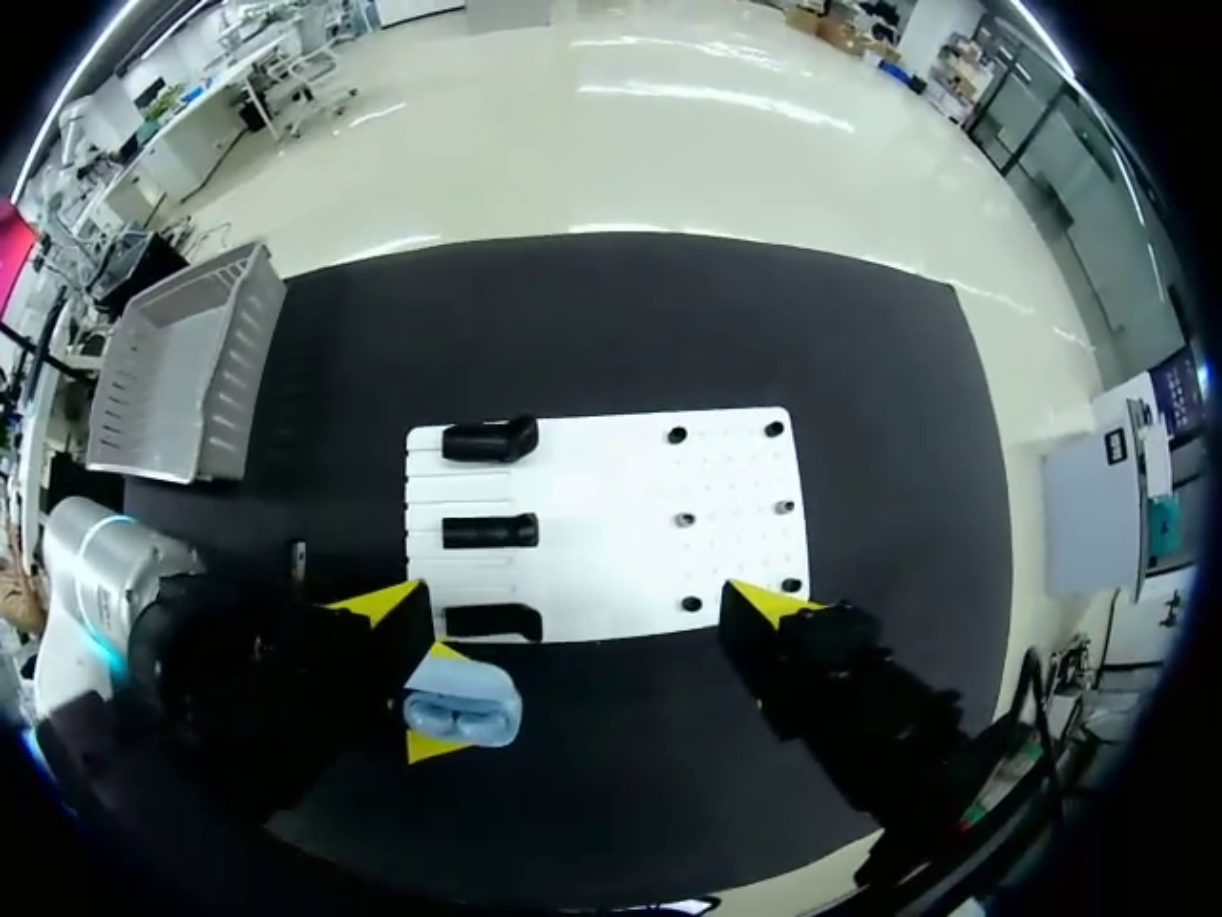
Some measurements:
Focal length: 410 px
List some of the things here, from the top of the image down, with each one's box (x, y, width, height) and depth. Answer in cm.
1. white pegboard: [405, 407, 405, 235]; 27.5 cm
2. black handle: [441, 415, 97, 49]; 26.0 cm
3. black handle: [443, 514, 95, 36]; 23.7 cm
4. black handle: [445, 604, 97, 38]; 23.4 cm

